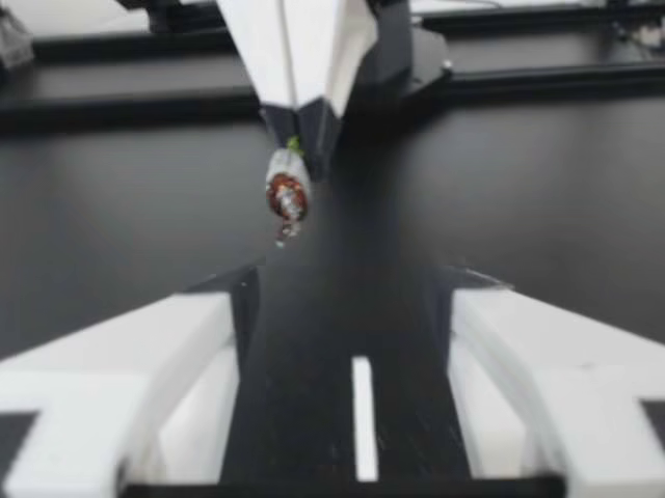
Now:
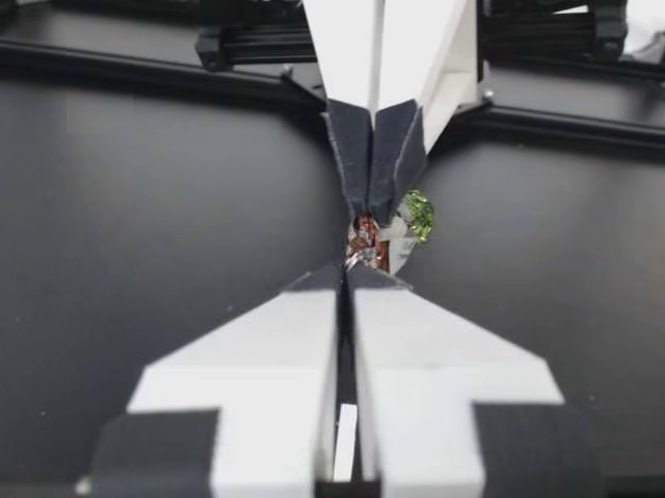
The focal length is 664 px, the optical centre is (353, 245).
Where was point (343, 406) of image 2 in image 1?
[357, 362]
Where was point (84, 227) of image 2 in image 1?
[104, 254]
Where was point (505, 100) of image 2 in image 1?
[467, 67]
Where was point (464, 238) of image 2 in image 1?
[447, 199]
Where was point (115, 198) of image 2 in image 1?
[127, 223]
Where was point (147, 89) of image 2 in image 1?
[138, 123]
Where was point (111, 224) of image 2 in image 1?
[127, 246]
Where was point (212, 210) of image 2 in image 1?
[214, 217]
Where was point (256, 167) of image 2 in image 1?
[248, 173]
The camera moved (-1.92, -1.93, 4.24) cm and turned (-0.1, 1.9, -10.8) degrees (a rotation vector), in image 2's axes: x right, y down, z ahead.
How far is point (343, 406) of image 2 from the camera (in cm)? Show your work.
Match in image 1: (357, 362)
Lens distortion: small
With the camera's turn undone = (357, 362) rotated by (0.1, -1.9, 10.8) degrees = (313, 358)
Shift in y = 358 − 406 = -48 px
Pixels from centre = 358 − 245 = 113 px
Depth = (focal length × move down − pixels from centre × move ahead) / shift = (664 × (-1.93) − 113 × 4.24) / (-48) = (-1281.52 − 479.12) / (-48) = -1760.64 / (-48) = 36.7 cm
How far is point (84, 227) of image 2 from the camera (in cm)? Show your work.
Match in image 1: (104, 254)
Lens distortion: small
With the camera's turn undone = (104, 254) rotated by (0.1, -1.9, 10.8) degrees = (82, 203)
Shift in y = 203 − 227 = -24 px
Pixels from centre = 203 − 245 = -42 px
Depth = (focal length × move down − pixels from centre × move ahead) / shift = (664 × (-1.93) − (-42) × 4.24) / (-24) = (-1281.52 − (-178.08)) / (-24) = -1103.44 / (-24) = 46.0 cm
